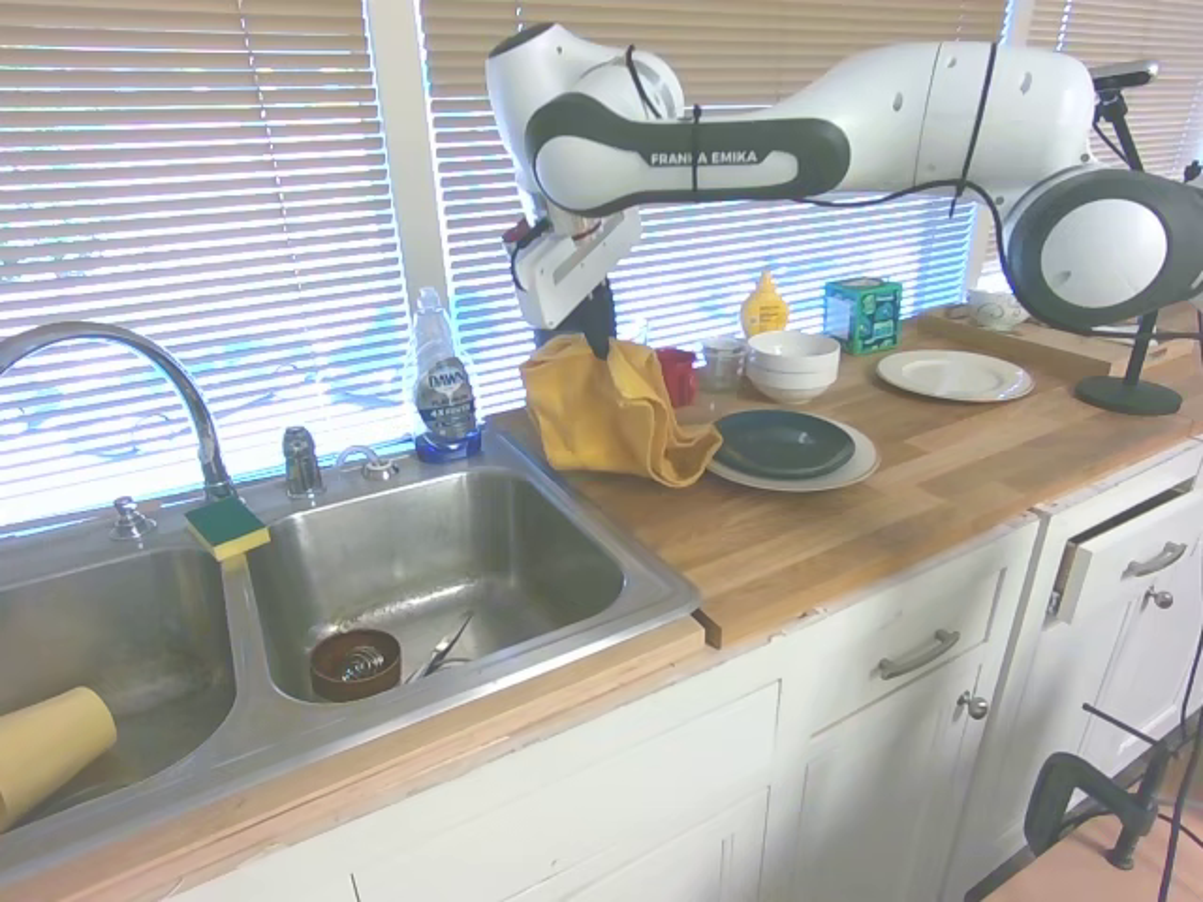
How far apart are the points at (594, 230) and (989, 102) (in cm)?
38.1
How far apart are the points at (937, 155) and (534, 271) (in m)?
0.369
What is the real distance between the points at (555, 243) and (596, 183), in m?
0.165
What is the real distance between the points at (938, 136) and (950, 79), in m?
0.037
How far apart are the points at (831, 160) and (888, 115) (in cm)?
4.9
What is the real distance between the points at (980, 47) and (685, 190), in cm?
22.6
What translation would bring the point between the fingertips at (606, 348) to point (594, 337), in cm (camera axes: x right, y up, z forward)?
-1.3, 1.0, -2.2
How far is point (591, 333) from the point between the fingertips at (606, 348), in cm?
3.4
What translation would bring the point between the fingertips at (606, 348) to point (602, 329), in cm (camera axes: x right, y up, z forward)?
-0.5, 1.7, -3.6
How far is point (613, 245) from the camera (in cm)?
83.0
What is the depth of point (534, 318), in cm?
76.9
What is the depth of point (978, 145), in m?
0.525
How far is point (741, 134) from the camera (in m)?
0.549
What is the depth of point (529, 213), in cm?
75.8
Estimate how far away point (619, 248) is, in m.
0.840
